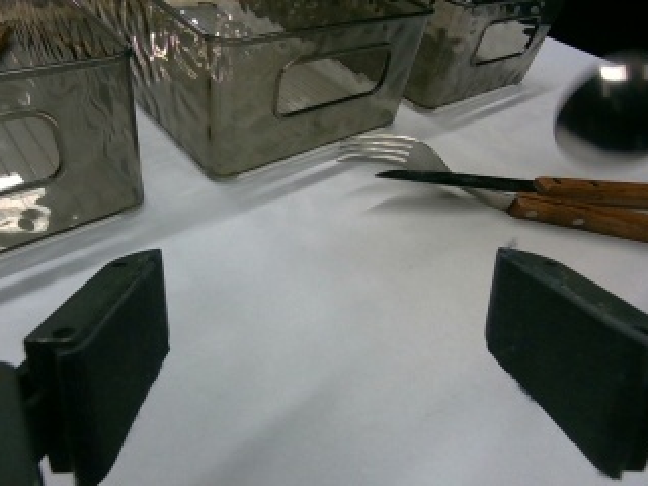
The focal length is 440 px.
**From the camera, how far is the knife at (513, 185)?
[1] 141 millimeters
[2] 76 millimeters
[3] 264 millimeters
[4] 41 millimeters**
3

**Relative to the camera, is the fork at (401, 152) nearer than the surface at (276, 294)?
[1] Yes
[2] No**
2

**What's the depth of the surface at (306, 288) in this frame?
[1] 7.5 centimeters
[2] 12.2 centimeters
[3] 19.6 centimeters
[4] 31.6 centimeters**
3

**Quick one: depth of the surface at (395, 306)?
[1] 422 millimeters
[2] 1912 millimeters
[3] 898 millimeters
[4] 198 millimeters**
4

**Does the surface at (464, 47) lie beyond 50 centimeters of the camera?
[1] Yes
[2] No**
2

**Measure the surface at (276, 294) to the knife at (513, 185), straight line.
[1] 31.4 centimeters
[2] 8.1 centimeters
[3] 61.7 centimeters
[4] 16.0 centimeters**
4

